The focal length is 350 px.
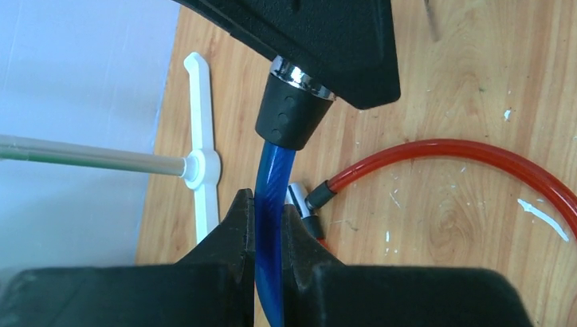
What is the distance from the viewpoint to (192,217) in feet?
1.655

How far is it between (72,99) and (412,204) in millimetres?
539

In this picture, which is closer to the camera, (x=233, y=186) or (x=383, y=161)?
(x=383, y=161)

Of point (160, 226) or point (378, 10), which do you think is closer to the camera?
point (378, 10)

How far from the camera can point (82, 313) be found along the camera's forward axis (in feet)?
0.103

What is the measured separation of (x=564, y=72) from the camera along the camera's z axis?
0.724 ft

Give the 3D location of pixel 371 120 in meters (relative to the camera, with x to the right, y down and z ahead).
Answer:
(0.075, -0.039, 0.315)

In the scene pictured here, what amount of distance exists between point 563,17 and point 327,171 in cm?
20.8

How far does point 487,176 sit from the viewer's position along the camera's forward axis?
0.242m

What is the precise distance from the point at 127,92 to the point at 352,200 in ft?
1.559

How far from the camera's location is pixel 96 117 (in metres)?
0.568

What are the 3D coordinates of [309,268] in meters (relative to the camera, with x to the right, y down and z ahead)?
(0.005, 0.023, 0.077)

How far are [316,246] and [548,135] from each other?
0.679ft

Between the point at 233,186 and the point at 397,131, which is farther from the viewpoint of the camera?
the point at 233,186

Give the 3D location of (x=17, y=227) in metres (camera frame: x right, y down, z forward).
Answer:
(-0.413, 0.098, 0.503)

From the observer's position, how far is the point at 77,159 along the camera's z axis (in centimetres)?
36.2

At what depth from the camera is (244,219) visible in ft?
0.370

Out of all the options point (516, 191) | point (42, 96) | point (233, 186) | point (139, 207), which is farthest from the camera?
point (139, 207)

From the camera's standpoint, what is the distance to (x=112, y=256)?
60.4 cm

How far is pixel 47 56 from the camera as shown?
0.514 meters

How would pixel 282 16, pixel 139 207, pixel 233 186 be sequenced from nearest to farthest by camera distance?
pixel 282 16
pixel 233 186
pixel 139 207

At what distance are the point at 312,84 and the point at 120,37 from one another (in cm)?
59.8

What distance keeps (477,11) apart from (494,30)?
0.022 metres
